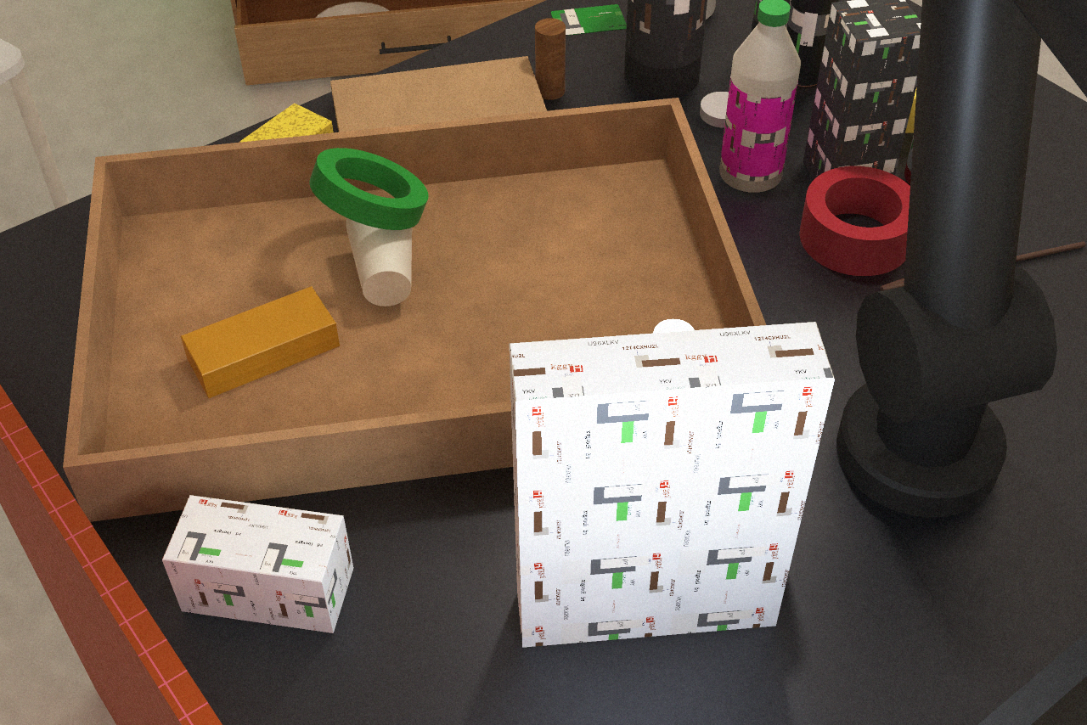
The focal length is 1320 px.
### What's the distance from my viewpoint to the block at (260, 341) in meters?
1.21

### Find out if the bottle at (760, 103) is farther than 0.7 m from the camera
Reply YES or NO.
YES

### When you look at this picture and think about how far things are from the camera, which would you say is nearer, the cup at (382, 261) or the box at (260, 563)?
box

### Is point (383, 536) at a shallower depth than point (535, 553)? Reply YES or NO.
NO

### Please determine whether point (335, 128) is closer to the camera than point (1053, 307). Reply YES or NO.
NO

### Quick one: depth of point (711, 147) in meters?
1.45

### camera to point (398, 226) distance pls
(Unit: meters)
1.25

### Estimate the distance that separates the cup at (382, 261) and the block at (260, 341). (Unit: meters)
0.14

